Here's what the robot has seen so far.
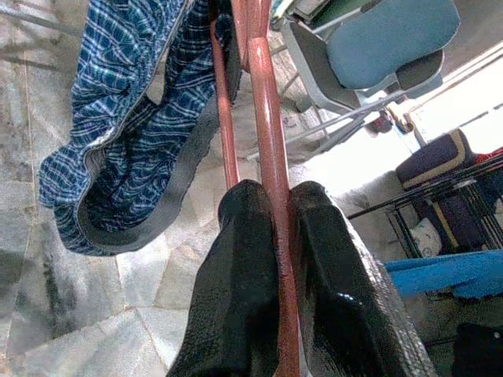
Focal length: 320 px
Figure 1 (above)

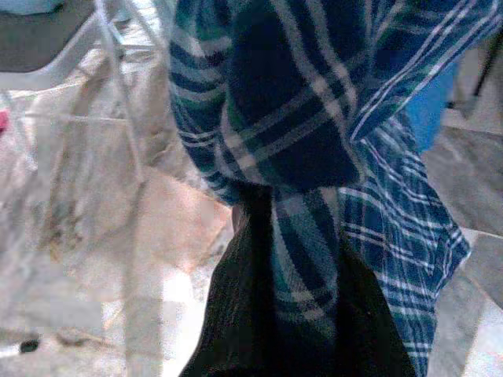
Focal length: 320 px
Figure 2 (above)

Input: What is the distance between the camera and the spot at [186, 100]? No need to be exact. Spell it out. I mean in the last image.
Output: eight centimetres
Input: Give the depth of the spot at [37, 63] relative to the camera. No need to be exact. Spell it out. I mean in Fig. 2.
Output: sixty-four centimetres
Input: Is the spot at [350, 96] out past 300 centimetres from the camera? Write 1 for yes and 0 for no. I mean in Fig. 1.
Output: 0
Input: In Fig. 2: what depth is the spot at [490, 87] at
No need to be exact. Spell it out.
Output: ninety-two centimetres
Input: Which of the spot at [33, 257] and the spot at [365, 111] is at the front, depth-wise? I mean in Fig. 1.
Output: the spot at [33, 257]
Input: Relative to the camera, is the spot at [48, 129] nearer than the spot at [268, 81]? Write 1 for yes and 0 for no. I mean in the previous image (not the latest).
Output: 0
